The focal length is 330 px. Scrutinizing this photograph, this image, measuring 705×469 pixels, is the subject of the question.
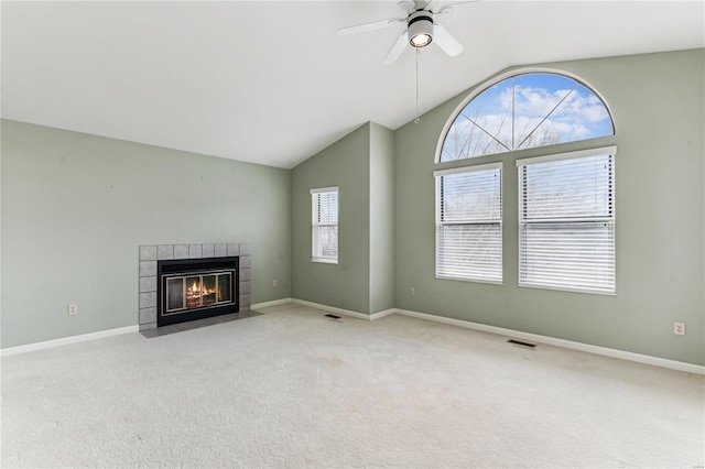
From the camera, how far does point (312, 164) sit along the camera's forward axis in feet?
18.6

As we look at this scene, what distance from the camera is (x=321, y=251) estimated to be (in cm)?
562

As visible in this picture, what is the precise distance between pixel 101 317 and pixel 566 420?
4.83 metres

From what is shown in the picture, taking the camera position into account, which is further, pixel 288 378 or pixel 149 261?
pixel 149 261

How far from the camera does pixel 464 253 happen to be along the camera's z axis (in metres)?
4.52

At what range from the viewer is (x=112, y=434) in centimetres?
209

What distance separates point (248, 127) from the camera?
4379 millimetres

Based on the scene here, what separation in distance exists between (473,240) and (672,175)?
2.03 meters

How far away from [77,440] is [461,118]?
497 cm

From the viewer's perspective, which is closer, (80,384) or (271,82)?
(80,384)

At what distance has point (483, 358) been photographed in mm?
3348

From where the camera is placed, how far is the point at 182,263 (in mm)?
4707

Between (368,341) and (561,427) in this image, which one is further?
(368,341)

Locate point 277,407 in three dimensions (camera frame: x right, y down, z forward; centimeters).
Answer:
(-55, 126, 240)

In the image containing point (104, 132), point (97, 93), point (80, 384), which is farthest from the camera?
point (104, 132)

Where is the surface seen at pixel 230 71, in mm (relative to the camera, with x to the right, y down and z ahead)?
(-1198, -1610, 3268)

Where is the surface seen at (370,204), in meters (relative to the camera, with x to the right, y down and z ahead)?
(0.26, -0.44, 4.79)

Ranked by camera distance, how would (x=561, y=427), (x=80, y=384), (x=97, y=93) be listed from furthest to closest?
(x=97, y=93) > (x=80, y=384) > (x=561, y=427)

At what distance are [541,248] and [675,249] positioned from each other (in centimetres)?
113

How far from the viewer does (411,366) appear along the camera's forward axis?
3164mm

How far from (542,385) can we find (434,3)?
3.08 metres

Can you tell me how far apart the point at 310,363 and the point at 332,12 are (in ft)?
10.4

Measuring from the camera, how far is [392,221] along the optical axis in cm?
520
